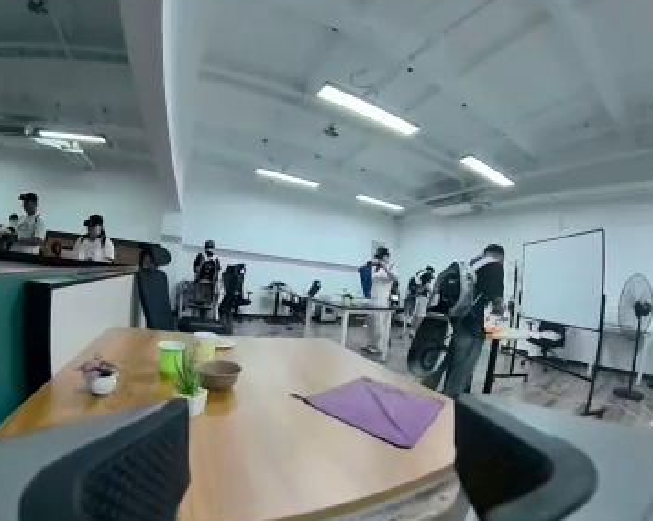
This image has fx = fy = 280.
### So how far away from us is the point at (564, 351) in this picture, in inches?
Its depth is about 134.0 in.

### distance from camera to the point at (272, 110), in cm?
Around 368.0 cm.

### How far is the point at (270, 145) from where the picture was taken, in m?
Approximately 4.697 m.

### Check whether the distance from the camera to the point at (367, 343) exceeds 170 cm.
Yes.

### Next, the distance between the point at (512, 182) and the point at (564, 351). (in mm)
Straight line: 2738 mm.

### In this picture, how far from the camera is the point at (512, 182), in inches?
About 145.1 in from the camera.

